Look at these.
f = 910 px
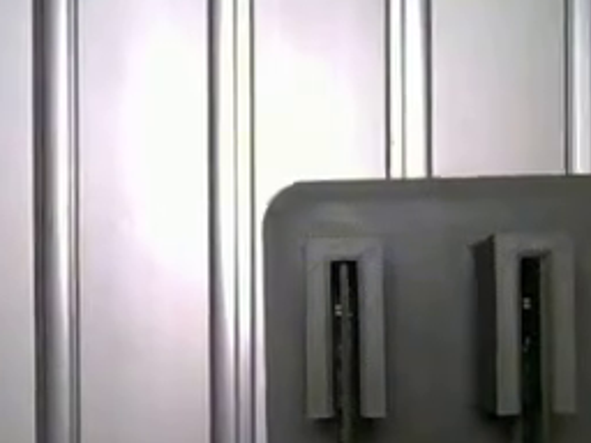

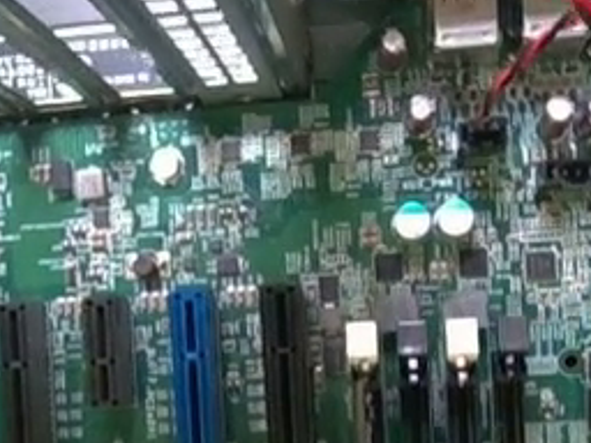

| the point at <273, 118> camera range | 21 cm. |
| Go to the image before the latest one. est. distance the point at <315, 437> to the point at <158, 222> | 6 cm. |
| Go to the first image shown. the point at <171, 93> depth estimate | 21 cm. |
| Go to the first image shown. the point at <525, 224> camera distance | 20 cm. |
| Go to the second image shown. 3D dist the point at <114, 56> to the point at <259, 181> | 5 cm. |
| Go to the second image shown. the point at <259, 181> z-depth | 21 cm. |
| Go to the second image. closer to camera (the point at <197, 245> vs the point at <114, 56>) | The point at <114, 56>. |
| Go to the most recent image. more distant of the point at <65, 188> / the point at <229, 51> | The point at <65, 188>. |
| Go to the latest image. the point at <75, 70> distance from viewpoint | 19 cm. |
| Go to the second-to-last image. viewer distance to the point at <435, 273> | 20 cm. |
